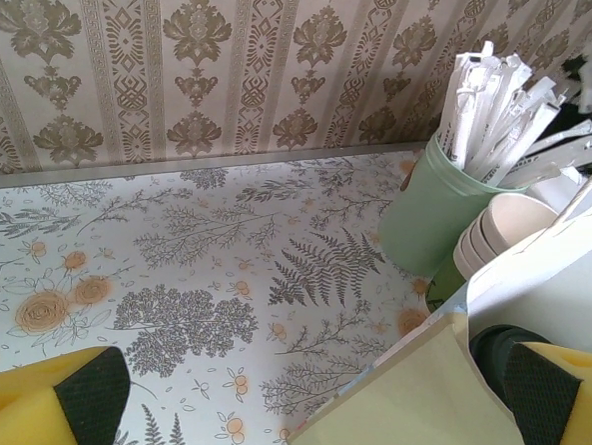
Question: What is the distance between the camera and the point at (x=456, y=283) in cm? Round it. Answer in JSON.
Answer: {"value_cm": 37}

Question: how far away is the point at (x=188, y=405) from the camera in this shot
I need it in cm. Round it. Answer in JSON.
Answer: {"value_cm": 33}

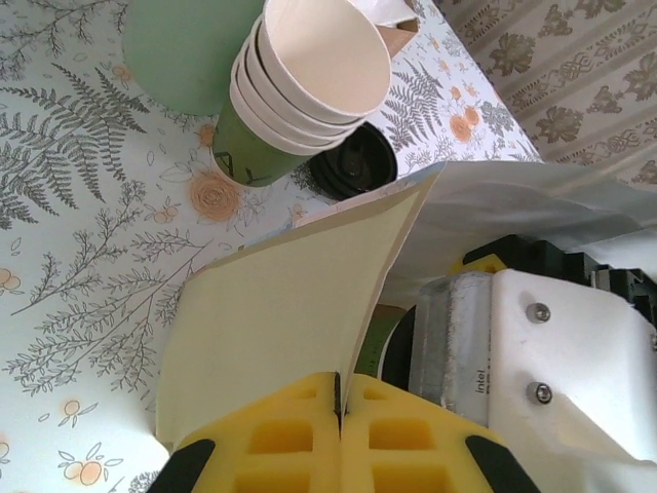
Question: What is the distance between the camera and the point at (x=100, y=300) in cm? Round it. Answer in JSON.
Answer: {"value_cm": 28}

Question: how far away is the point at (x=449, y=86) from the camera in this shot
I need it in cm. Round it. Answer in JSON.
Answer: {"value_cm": 56}

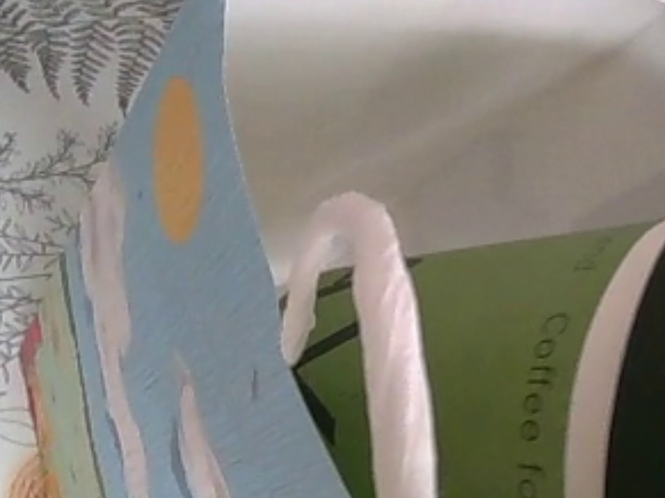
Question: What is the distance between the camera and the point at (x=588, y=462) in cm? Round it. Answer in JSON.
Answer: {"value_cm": 11}

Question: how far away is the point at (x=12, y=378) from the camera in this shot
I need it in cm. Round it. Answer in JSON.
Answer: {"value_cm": 38}

